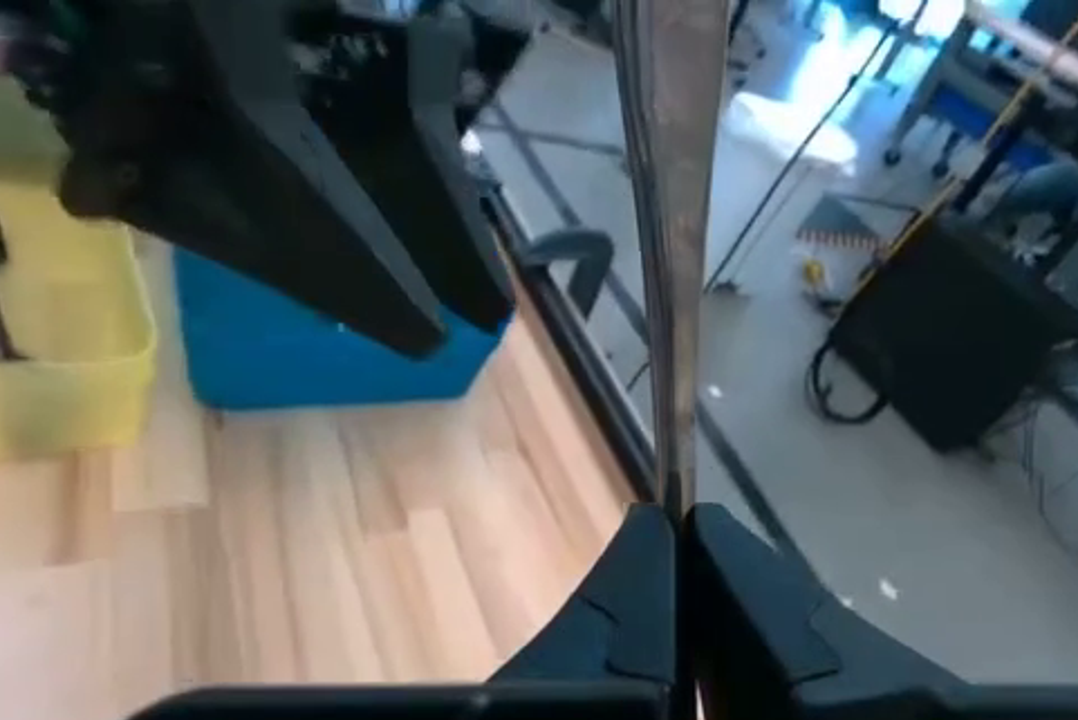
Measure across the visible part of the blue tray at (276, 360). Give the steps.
Physical span ≈ 16.9 cm
Edge pixels: (183, 326), (465, 391)
Apparent span = √((465 - 183)² + (391 - 326)²) = 289 px
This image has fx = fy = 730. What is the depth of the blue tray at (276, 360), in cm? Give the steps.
Depth = focal length × physical span / apparent span = 730 × 16.9 / 289 = 42.7 cm
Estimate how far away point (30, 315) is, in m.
0.404
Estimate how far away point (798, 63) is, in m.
4.064
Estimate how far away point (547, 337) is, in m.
0.585
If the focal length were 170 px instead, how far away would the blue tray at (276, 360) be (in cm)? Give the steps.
Depth = focal length × physical span / apparent span = 170 × 16.9 / 289 = 9.9 cm
